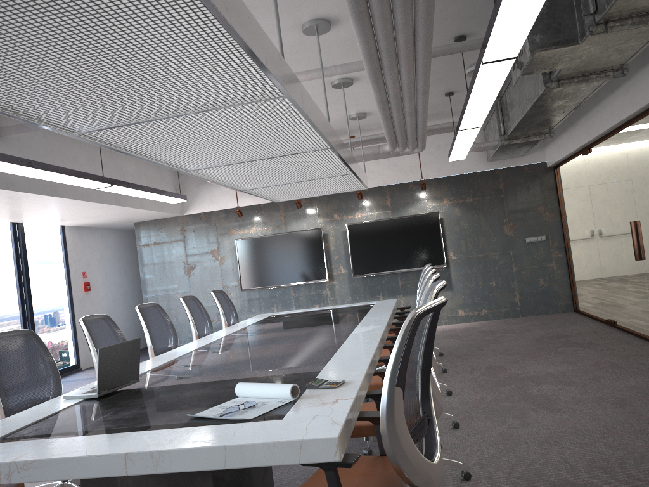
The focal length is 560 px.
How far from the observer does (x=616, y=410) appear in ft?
13.5

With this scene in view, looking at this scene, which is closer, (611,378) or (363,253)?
(611,378)

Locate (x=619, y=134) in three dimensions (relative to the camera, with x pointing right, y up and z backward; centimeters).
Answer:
(337, 125, -641)

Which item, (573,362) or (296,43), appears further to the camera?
(573,362)

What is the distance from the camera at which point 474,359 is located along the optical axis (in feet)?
21.4

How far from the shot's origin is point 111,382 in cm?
329

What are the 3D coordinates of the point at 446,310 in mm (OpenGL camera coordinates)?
(2099, -1150, -9669)

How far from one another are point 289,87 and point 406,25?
1031mm

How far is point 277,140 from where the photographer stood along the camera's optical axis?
427 cm

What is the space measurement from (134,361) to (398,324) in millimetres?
2976

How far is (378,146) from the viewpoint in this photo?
811cm

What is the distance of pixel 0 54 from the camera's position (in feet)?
7.15

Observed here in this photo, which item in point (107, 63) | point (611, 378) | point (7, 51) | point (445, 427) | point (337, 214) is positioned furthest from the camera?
point (337, 214)

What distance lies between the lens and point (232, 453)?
2.01 meters

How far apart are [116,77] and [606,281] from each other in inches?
276

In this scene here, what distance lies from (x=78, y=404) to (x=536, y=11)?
3165 mm

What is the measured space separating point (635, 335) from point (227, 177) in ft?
16.7

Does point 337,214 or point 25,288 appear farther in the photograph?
point 337,214

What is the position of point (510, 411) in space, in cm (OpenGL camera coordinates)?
(146, -132, -442)

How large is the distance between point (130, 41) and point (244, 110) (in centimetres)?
118

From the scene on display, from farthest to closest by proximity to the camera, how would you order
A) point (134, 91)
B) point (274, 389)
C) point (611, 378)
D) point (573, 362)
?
point (573, 362) > point (611, 378) > point (134, 91) > point (274, 389)

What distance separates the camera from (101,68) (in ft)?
8.01

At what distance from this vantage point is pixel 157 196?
7.17 m
